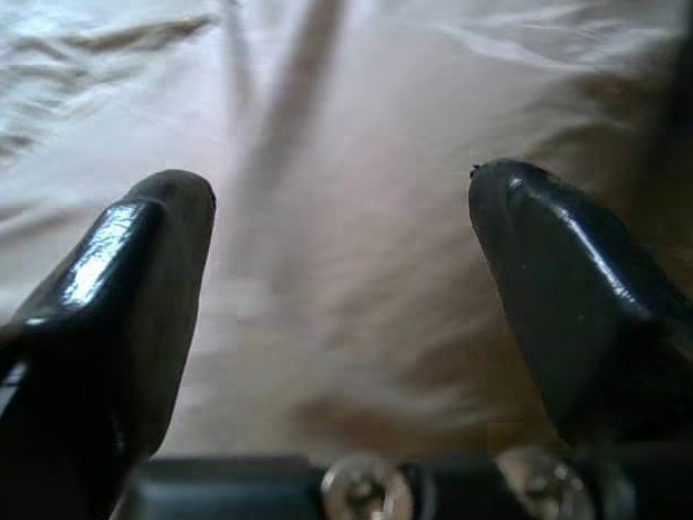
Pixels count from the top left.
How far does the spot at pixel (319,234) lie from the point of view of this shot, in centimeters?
The depth is 16.6 cm.
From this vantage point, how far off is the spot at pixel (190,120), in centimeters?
I'd estimate 25.9 cm.
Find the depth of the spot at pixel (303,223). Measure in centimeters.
Looks like 17.2 cm.
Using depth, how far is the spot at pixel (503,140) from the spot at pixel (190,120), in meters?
My estimate is 0.176 m.
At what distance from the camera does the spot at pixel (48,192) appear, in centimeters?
24.3 cm.
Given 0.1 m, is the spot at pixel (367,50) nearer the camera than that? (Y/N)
N
